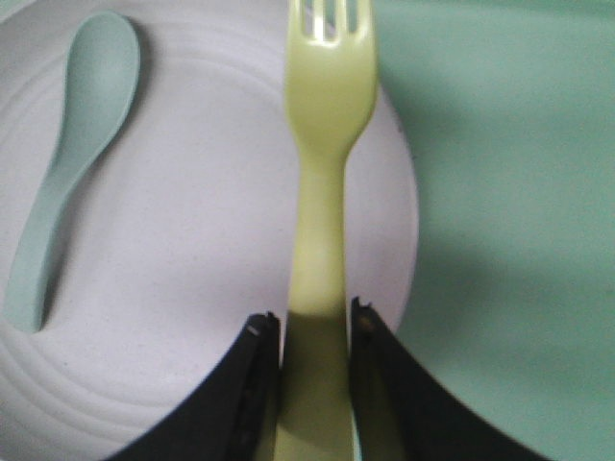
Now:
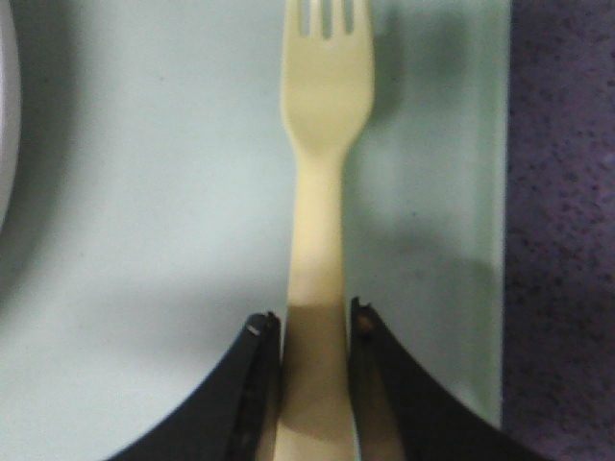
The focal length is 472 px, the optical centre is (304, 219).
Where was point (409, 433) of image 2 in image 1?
on the gripper
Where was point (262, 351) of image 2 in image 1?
on the gripper
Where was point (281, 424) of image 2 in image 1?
moved
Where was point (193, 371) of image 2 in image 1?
hidden
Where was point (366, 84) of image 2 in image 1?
moved
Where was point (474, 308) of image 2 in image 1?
out of view
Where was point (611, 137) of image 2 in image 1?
out of view
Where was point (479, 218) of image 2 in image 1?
out of view
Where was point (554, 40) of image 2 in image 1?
out of view
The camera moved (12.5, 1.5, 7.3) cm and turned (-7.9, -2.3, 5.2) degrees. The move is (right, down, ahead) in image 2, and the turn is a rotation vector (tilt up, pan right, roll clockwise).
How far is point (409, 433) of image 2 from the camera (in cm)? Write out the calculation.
Same point in image 1: it moves with the camera, so can't triangulate
Depth ≈ 6.6 cm
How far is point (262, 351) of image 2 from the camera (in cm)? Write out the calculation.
Same point in image 1: it moves with the camera, so can't triangulate
Depth ≈ 9.3 cm
